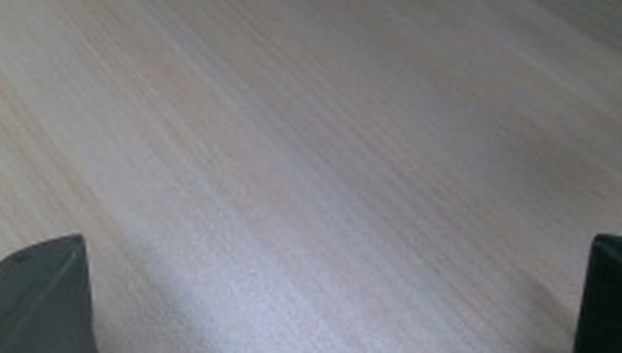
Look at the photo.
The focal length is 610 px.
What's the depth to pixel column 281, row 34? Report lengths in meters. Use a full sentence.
The camera's distance to pixel column 281, row 34 comes out to 0.141 metres.
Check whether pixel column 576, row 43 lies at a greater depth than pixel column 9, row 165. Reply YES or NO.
YES
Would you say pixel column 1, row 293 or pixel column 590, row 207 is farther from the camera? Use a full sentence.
Of the pair pixel column 1, row 293 and pixel column 590, row 207, the one farther out is pixel column 590, row 207.
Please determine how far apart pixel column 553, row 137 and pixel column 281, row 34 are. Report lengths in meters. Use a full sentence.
The vector from pixel column 553, row 137 to pixel column 281, row 34 has a length of 0.063 metres.
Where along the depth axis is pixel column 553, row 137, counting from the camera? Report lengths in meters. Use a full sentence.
The camera is separated from pixel column 553, row 137 by 0.126 metres.
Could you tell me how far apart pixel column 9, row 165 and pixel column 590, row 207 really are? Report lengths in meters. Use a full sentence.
As the crow flies, pixel column 9, row 165 to pixel column 590, row 207 is 0.114 metres.
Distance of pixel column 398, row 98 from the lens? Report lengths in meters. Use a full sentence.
The range from the camera to pixel column 398, row 98 is 0.131 metres.
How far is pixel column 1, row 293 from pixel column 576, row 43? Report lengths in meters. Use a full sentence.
In the real scene, pixel column 1, row 293 and pixel column 576, row 43 are separated by 0.128 metres, point to point.
